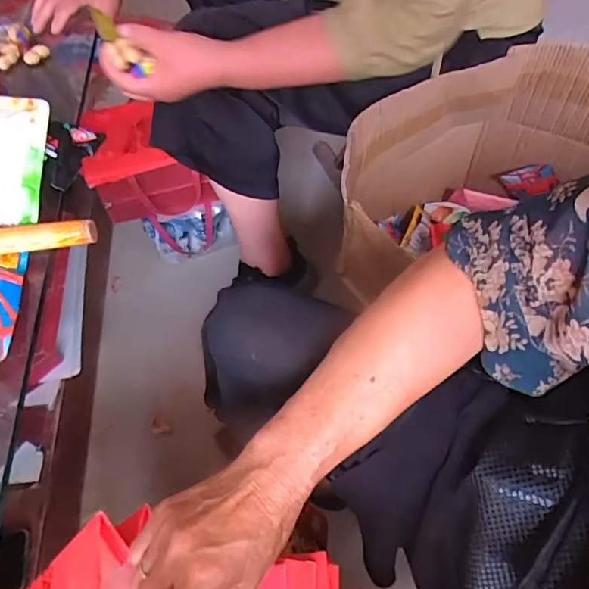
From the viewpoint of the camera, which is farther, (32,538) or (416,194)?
(416,194)

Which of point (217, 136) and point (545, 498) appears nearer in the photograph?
point (545, 498)

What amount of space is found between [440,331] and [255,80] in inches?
14.36

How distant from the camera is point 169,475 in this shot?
0.82m

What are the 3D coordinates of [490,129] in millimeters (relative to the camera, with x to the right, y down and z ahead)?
(350, -296, 856)

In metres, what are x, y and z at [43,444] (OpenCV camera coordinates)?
(-0.390, 0.232, 0.732)

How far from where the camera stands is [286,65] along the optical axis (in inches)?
20.37

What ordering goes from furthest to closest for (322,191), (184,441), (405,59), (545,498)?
(322,191) > (184,441) > (405,59) > (545,498)

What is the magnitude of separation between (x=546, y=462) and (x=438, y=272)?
15.0 centimetres

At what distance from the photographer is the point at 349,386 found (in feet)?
1.11

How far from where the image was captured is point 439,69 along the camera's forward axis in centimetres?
65.2

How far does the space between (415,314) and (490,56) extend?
1.709 ft

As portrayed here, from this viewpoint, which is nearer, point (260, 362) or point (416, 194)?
point (260, 362)

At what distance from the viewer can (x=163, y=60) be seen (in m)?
0.51

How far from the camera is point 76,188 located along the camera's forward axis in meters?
0.94

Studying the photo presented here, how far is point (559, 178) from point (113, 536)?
2.898 feet

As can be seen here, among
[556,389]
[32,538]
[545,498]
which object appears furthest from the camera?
[32,538]

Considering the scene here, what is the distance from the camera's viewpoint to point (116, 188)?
0.82 metres

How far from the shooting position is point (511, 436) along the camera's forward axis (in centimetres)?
35.9

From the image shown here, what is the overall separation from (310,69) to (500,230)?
0.31 metres

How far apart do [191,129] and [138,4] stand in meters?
0.69

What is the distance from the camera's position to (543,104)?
29.80 inches

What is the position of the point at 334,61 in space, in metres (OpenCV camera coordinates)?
(0.043, -0.256, 0.514)
